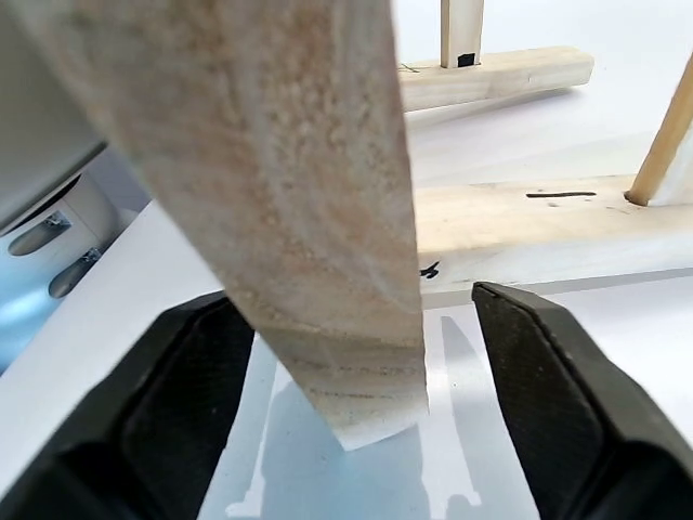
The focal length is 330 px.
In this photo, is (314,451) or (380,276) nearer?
(380,276)

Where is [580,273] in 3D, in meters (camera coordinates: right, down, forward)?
(0.081, -0.001, 0.122)

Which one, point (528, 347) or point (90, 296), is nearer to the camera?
point (528, 347)

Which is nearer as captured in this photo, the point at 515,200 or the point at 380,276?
the point at 380,276

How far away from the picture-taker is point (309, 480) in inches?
3.71

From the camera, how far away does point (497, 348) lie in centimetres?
8.5

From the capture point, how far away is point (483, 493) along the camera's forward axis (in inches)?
3.47

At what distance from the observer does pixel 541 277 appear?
0.398 ft

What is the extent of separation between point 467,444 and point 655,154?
118 mm

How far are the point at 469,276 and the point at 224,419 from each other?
0.285 ft

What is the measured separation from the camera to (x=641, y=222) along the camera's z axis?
0.115 meters

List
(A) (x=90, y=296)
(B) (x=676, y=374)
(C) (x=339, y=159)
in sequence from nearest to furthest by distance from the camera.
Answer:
(C) (x=339, y=159), (B) (x=676, y=374), (A) (x=90, y=296)

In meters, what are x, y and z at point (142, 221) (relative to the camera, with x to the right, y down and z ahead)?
(-0.131, -0.032, 0.198)

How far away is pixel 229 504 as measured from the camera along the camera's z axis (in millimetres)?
92

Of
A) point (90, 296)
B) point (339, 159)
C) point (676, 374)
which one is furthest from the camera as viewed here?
point (90, 296)

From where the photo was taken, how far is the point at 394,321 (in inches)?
2.69

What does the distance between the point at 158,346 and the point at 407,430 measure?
0.074 metres

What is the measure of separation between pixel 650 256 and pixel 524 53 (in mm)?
206

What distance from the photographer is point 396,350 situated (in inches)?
2.93

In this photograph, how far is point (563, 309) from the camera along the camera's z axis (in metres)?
0.072

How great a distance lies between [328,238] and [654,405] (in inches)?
2.38

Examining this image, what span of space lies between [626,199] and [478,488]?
0.116 m

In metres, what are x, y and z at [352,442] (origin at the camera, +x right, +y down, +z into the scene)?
(-0.002, 0.049, 0.097)
